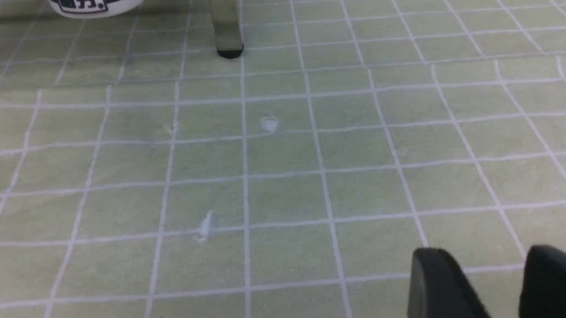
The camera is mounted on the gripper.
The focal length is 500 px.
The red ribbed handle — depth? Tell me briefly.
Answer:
I don't see any red ribbed handle in this image.
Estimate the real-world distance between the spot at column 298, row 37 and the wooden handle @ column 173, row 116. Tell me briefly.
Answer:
I can't see the wooden handle here.
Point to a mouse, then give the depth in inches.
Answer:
There isn't a mouse in this view.
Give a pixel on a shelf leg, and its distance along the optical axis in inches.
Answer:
column 224, row 12, 15.6 inches
